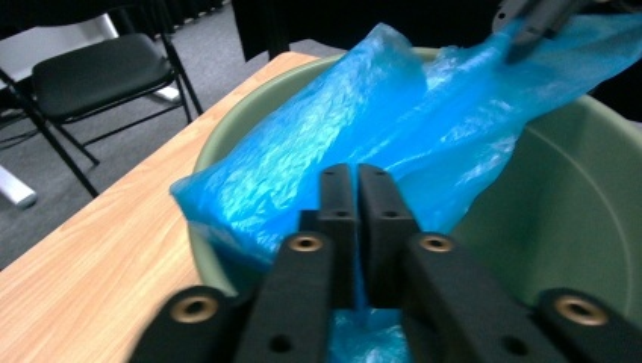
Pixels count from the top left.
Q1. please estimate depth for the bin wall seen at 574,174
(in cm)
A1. 18.4

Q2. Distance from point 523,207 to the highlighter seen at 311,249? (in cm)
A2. No highlighter in this image.

